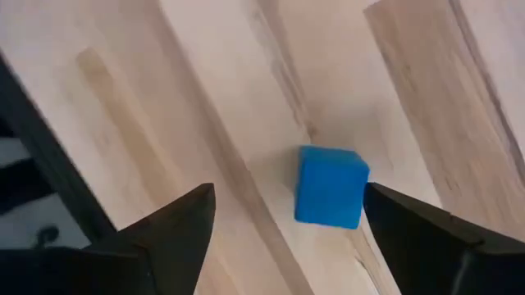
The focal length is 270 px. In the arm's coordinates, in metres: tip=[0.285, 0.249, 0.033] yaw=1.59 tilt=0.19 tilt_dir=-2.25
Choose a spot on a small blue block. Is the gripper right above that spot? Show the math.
Small blue block: pixel (334, 170)
Spot straight below the gripper: (294, 183)
Gap right in the picture ≈ 0.016 m
Gap up in the picture ≈ 0.007 m
Picture right, in the arm's axes = (cos(yaw), sin(yaw)) = (cos(1.59), sin(1.59)) = (-0.019, 1.000)
Picture up, in the arm's axes = (-sin(yaw), cos(yaw)) = (-1.000, -0.019)
Move = gap right × picture right + gap up × picture up = 0.016 × (-0.019, 1.000) + 0.007 × (-1.000, -0.019) = (-0.007, 0.016) m
New position = tip + move = (0.285, 0.249) + (-0.007, 0.016) = (0.278, 0.265) m
Distance to move = √((-0.007)² + 0.016²) = 0.017 m
Lined up (within 0.02 m)? 0.017 < 0.02, so yes
